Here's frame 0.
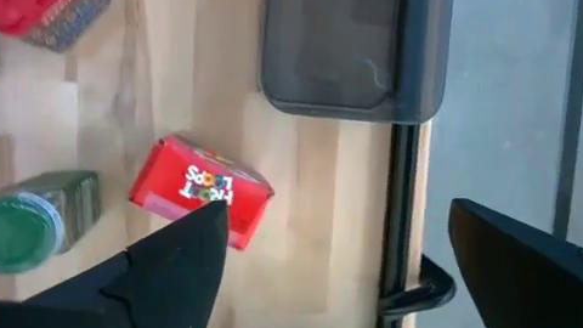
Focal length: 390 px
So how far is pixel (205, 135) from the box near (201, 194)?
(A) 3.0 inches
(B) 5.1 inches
B
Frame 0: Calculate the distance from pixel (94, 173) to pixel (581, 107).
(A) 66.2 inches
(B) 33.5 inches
A
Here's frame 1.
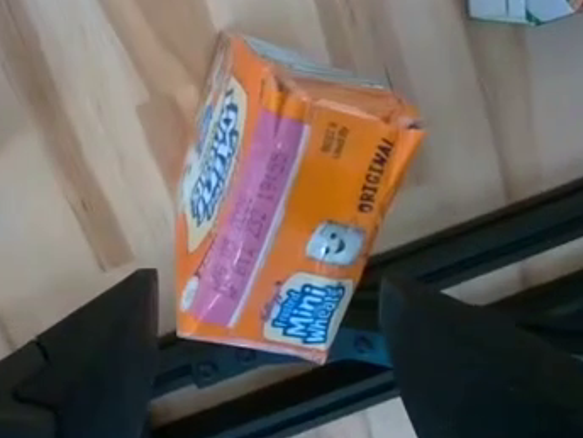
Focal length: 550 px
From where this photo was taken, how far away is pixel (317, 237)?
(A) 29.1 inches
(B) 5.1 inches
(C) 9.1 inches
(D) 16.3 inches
B
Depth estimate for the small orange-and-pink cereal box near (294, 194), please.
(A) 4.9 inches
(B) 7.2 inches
A
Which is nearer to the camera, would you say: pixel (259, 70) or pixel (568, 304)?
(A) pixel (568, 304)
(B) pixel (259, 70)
B
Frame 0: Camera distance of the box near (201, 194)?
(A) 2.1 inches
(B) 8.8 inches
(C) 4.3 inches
B
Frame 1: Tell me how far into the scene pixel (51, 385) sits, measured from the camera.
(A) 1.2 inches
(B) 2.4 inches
B
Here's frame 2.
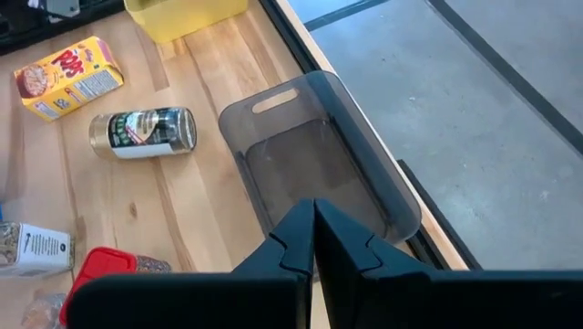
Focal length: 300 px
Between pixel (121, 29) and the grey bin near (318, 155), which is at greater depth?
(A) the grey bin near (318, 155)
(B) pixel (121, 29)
B
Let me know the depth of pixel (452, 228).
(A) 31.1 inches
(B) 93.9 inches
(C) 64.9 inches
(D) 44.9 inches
D
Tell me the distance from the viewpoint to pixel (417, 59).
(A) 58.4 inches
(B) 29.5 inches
A
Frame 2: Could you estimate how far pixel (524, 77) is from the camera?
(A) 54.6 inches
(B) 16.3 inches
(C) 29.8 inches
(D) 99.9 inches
A
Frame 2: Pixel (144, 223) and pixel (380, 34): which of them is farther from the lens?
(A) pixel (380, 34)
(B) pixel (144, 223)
A
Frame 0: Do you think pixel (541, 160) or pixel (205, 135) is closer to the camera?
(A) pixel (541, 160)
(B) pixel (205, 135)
B
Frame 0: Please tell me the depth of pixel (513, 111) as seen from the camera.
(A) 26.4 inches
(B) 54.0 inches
B
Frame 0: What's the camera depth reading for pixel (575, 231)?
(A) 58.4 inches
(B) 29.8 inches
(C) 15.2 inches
A
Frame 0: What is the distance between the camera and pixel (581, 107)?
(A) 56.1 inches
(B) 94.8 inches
A
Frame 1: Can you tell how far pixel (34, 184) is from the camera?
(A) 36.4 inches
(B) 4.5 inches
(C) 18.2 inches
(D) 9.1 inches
D
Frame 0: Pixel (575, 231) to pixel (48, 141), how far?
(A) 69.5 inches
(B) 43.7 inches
A
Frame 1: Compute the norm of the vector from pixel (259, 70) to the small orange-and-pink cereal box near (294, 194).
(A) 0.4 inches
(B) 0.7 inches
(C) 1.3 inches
C
